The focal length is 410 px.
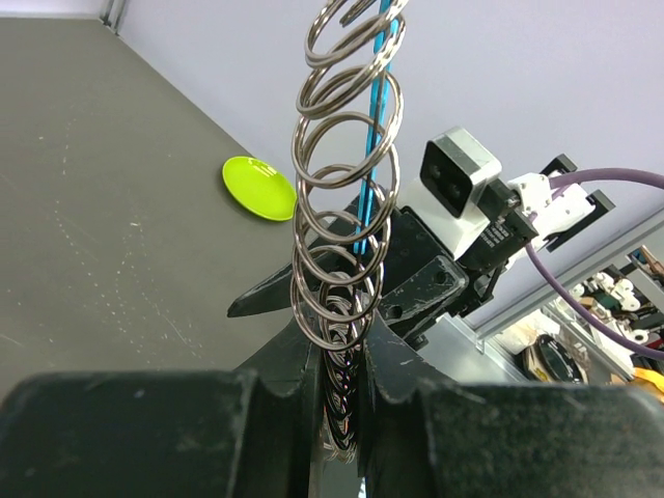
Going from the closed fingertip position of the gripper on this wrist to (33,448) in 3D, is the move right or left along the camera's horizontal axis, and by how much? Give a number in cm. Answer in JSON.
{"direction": "left", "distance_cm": 2.4}

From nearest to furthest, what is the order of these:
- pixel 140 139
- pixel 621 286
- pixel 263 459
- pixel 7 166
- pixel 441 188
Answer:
pixel 263 459 < pixel 441 188 < pixel 7 166 < pixel 140 139 < pixel 621 286

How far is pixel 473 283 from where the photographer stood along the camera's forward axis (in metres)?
0.341

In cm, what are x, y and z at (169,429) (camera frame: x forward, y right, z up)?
(3.1, -1.3, -1.4)

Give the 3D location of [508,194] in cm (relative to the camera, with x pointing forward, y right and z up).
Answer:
(23.5, 10.0, 3.2)

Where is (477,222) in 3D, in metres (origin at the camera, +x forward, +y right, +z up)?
(0.253, 0.088, 0.017)

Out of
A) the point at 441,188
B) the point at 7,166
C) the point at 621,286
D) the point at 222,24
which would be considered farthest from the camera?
the point at 621,286

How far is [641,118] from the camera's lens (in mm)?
619

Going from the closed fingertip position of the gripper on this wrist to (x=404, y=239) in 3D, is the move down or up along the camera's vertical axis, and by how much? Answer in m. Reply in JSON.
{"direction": "up", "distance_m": 0.026}

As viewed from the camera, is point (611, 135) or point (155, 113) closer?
point (611, 135)

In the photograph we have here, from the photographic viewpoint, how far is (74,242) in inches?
18.26

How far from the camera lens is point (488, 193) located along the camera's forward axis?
0.235m

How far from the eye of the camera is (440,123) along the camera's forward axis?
71.6 centimetres

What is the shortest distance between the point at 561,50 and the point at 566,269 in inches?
15.47

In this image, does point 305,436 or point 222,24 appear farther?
point 222,24

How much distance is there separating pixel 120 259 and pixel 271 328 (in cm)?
21.0

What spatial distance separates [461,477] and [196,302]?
52.1 cm

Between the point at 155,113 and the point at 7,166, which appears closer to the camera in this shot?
the point at 7,166

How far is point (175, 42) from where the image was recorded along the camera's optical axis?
0.812 m

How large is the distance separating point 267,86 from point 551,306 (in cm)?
91.8

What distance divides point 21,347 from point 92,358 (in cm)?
6.0

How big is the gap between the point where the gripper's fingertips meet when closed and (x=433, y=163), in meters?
0.136

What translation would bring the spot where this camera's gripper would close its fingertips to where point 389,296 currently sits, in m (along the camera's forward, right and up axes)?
(0.087, 0.029, -0.008)

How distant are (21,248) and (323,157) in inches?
20.88

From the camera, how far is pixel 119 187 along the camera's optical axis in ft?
1.816

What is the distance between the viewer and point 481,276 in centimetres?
34.6

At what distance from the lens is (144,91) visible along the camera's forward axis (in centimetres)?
72.0
